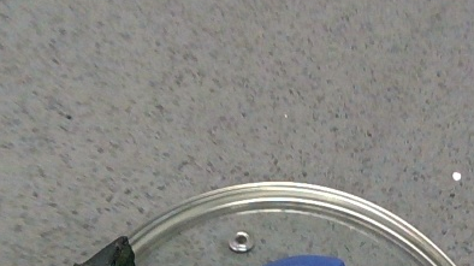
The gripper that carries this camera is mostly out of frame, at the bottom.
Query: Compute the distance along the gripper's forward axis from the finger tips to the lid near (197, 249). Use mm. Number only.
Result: 70
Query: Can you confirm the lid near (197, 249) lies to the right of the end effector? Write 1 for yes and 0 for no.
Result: 0
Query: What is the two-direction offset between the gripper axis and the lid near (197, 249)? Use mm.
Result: left 45; down 55
